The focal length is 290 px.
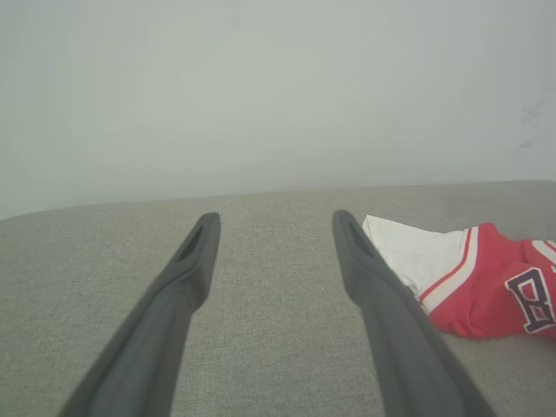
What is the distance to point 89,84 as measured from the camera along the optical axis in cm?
51.2

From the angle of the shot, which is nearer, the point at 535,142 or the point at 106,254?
the point at 106,254

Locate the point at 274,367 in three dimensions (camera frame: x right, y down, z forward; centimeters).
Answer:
(-0.2, 12.0, 21.6)

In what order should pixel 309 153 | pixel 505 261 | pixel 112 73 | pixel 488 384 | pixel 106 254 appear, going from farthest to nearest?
pixel 309 153, pixel 112 73, pixel 106 254, pixel 505 261, pixel 488 384

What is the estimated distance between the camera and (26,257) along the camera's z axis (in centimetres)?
32.9

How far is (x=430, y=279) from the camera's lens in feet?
0.86

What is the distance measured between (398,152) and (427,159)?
0.287ft

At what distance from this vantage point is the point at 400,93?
595 mm

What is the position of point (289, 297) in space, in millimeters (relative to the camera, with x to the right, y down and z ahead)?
(11, 84, 271)

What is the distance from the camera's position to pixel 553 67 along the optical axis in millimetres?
611

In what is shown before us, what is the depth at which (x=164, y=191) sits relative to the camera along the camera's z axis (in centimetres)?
63.8

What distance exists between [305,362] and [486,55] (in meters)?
0.72

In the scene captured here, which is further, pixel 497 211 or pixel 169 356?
pixel 497 211

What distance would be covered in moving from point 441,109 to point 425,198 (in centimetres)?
30.4

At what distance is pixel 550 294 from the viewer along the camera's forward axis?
197mm

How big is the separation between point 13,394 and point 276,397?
18.8cm

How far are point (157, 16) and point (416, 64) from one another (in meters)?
0.50

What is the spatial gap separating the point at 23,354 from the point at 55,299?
2.22 inches

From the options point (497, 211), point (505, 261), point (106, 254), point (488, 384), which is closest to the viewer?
point (488, 384)

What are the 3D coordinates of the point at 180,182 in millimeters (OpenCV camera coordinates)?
(-213, -58, 633)

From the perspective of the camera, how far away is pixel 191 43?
50.0cm

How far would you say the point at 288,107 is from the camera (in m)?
0.58

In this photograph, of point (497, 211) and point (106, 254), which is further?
point (497, 211)
